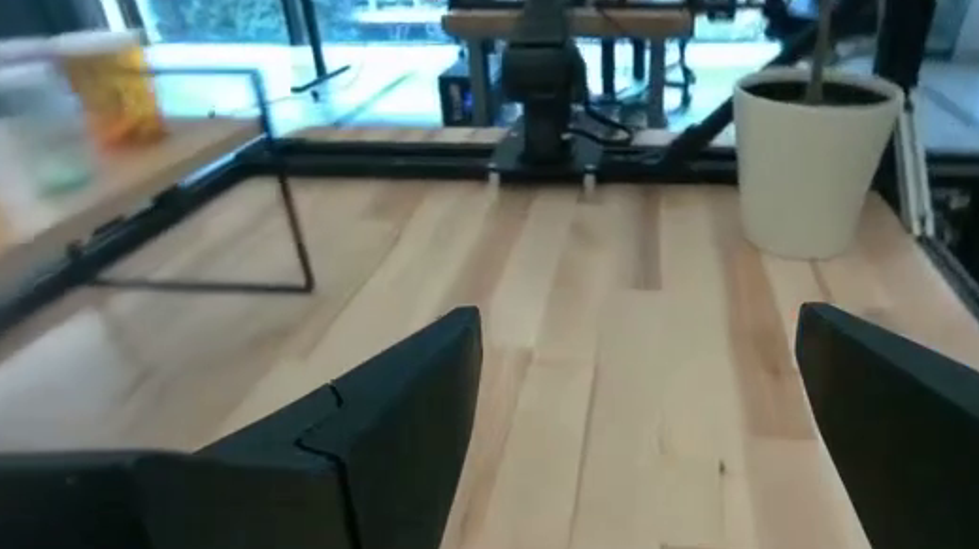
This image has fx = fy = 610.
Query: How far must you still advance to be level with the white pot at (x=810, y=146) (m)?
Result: 0.371m
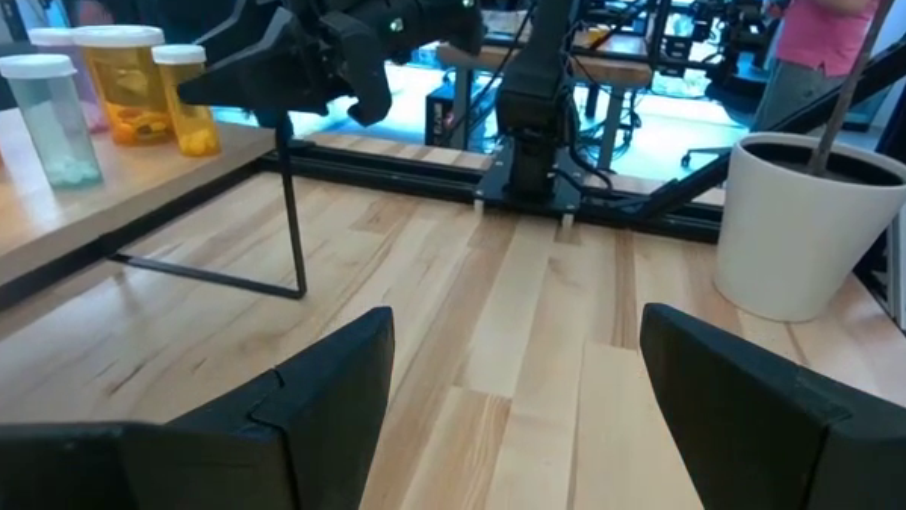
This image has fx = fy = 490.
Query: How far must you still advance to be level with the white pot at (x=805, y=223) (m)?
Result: 0.254m
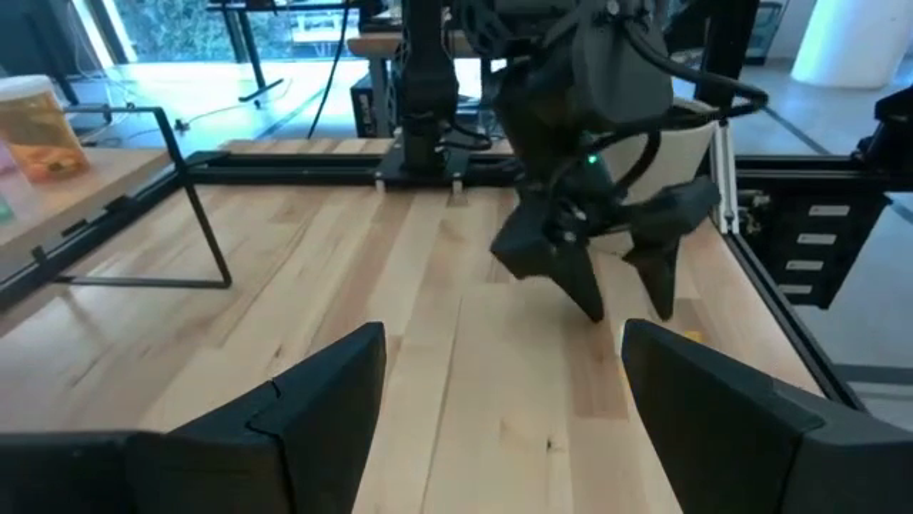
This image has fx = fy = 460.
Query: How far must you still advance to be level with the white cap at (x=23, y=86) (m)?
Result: 0.245m
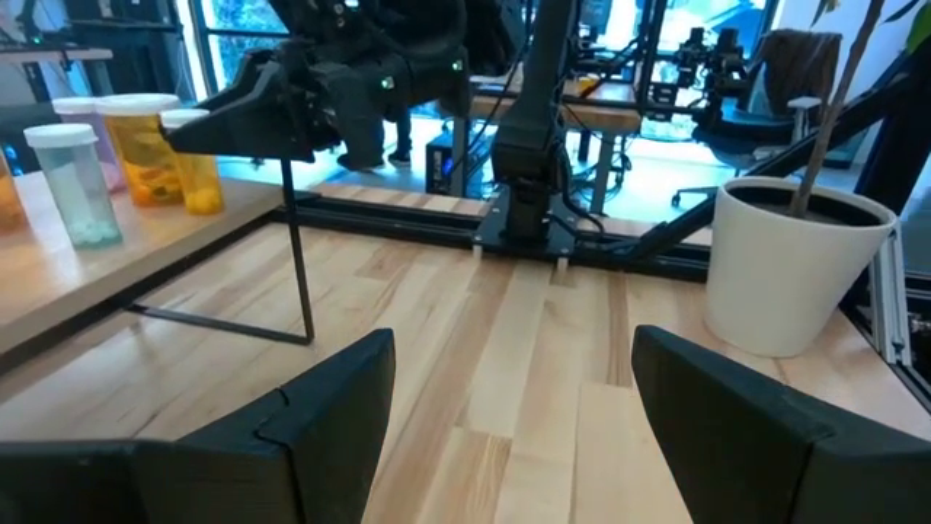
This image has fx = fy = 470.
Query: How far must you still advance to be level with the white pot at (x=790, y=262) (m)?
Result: 0.251m
